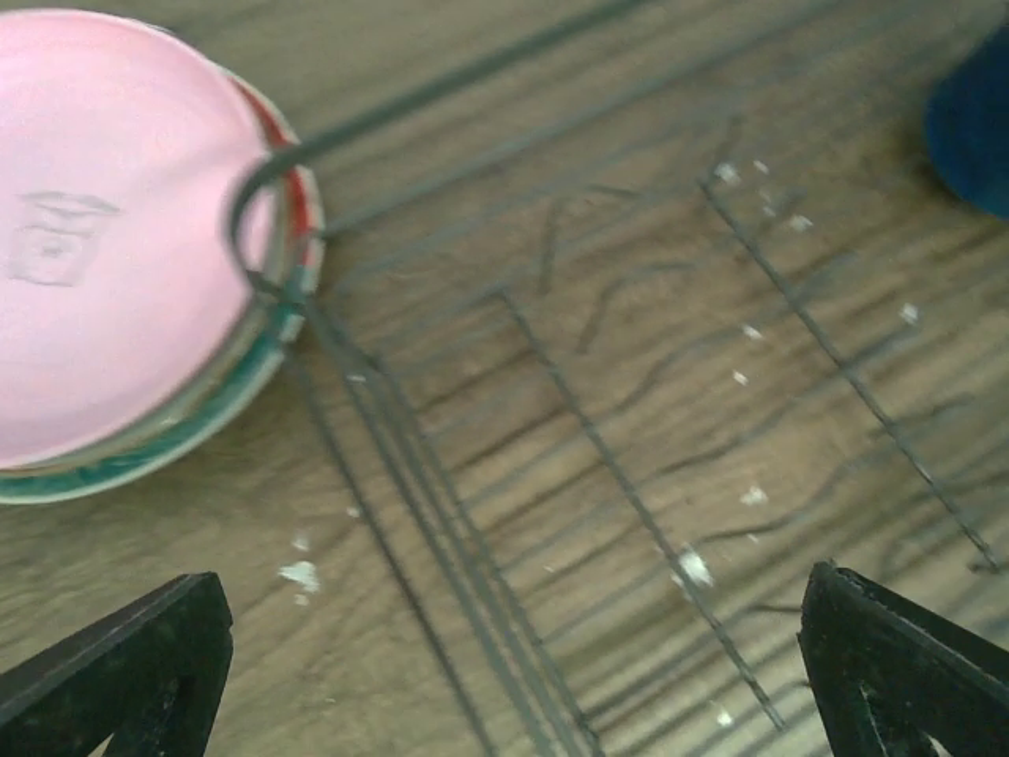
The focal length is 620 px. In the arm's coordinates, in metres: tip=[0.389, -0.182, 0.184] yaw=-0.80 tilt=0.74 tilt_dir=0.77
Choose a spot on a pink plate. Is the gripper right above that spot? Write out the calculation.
Pink plate: at (131, 141)
Where the gripper would land: (513, 591)
Gap right in the picture ≈ -0.169 m
Gap up in the picture ≈ 0.191 m
Picture right, in the arm's axes = (cos(yaw), sin(yaw)) = (cos(-0.80), sin(-0.80)) = (0.697, -0.717)
Picture up, in the arm's axes = (-sin(yaw), cos(yaw)) = (0.717, 0.697)
Move = gap right × picture right + gap up × picture up = -0.169 × (0.697, -0.717) + 0.191 × (0.717, 0.697) = (0.019, 0.254) m
Target = tip + move = (0.389, -0.182) + (0.019, 0.254) = (0.408, 0.072) m
Length of the move = √(0.019² + 0.254²) = 0.255 m
Lined up (within 0.02 m)? 0.255 ≥ 0.02, so no
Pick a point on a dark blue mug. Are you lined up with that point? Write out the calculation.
Dark blue mug: at (968, 106)
Where the gripper would land: (513, 591)
Gap right in the picture ≈ 0.198 m
Gap up in the picture ≈ 0.198 m
Picture right, in the arm's axes = (cos(yaw), sin(yaw)) = (cos(-0.80), sin(-0.80)) = (0.697, -0.717)
Picture up, in the arm's axes = (-sin(yaw), cos(yaw)) = (0.717, 0.697)
Move = gap right × picture right + gap up × picture up = 0.198 × (0.697, -0.717) + 0.198 × (0.717, 0.697) = (0.280, -0.004) m
Target = tip + move = (0.389, -0.182) + (0.280, -0.004) = (0.669, -0.186) m
Length of the move = √(0.280² + (-0.004)²) = 0.280 m
Lined up (within 0.02 m)? 0.280 ≥ 0.02, so no
